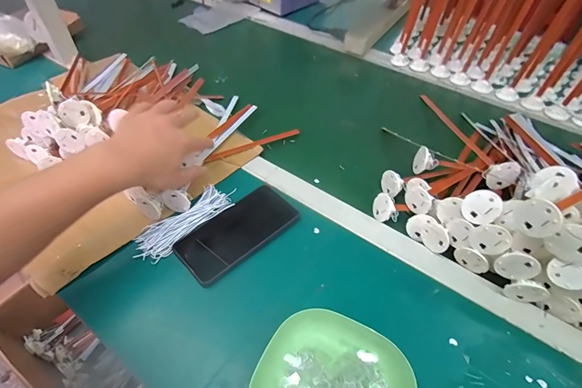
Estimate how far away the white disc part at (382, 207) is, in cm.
43.7
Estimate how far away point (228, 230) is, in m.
0.419
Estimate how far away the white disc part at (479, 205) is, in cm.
36.4
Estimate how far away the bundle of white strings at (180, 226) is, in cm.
43.7
